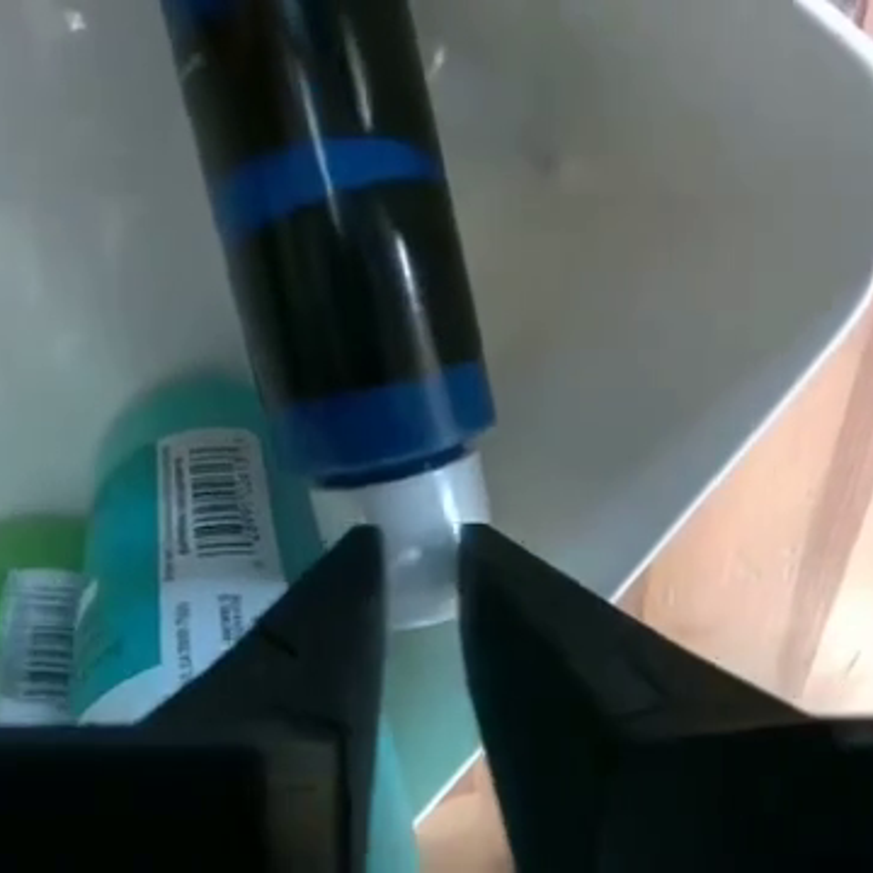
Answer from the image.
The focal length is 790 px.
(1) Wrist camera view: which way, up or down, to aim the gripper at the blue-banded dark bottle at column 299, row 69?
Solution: up
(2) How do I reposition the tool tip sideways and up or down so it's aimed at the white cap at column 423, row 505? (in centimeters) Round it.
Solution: left by 0 cm; up by 1 cm
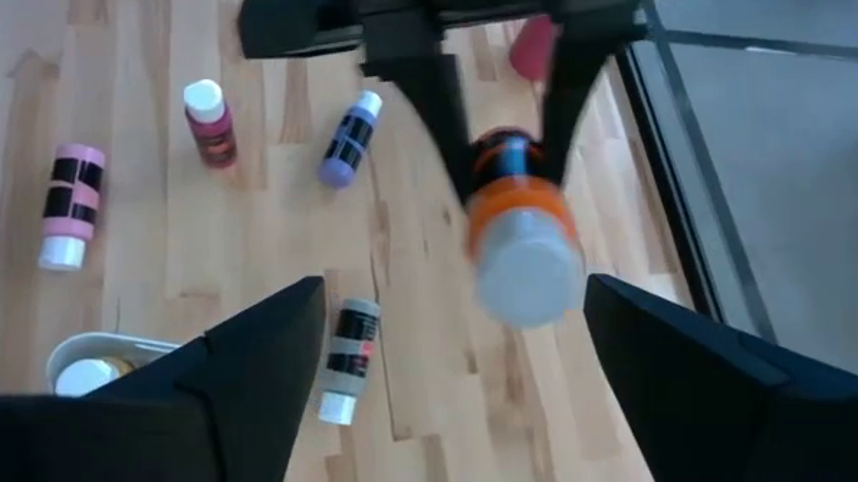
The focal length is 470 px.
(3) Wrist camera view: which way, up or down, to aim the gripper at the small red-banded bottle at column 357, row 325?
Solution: down
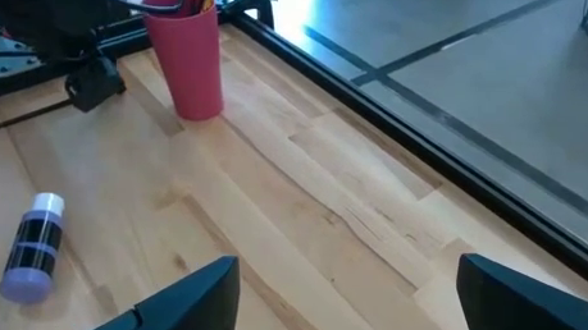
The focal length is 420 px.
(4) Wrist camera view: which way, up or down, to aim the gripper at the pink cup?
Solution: up
